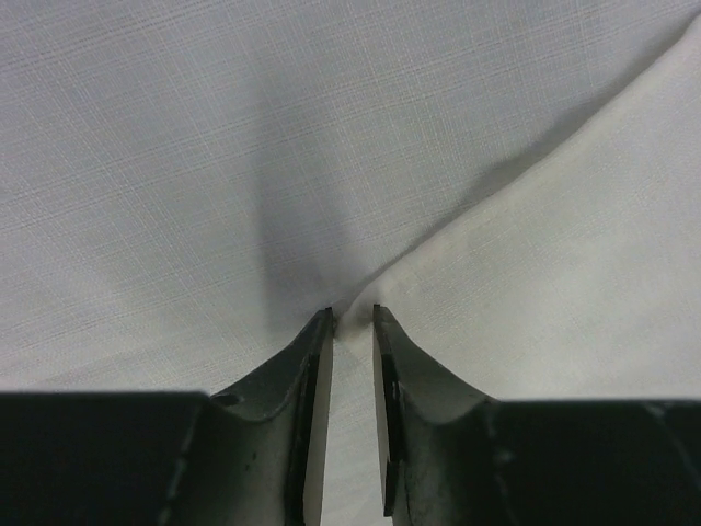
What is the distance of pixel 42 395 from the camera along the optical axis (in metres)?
0.03

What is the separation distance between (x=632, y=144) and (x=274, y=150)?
0.11 meters

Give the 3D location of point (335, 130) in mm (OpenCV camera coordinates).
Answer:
(-6, -39, 124)

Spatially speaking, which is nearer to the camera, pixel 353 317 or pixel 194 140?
pixel 194 140

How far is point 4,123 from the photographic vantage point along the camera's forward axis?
0.11 m

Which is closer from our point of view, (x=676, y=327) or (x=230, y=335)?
(x=230, y=335)

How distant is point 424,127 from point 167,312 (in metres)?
0.10

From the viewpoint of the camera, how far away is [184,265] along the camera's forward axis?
0.447 ft

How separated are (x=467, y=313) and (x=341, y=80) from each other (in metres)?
0.09

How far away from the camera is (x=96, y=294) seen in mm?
137

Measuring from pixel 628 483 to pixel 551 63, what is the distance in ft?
0.41

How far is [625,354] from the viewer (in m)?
0.17

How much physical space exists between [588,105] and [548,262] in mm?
52

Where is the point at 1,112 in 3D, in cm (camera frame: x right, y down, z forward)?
(-9.4, -4.0, 11.3)

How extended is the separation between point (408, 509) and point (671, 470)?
2.07 inches

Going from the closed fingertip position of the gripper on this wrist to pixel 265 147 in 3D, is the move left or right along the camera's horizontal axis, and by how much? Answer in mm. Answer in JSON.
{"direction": "left", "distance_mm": 25}

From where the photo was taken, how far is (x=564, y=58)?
0.405 feet

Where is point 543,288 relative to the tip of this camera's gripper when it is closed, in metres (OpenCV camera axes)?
(0.070, -0.010, 0.006)

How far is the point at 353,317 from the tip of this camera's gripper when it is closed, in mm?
2

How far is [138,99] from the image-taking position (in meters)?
0.12

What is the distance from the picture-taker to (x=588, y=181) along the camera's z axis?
140 mm

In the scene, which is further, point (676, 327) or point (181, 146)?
point (676, 327)

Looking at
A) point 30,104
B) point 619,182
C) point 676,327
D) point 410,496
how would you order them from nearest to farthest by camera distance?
point 410,496 → point 30,104 → point 619,182 → point 676,327

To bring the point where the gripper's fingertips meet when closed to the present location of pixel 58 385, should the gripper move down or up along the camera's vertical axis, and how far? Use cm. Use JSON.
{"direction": "down", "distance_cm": 2.4}

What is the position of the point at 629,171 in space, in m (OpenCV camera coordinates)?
(0.090, -0.031, 0.141)

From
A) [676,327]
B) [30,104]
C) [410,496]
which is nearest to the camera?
[410,496]

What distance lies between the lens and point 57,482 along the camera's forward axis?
1.18 inches
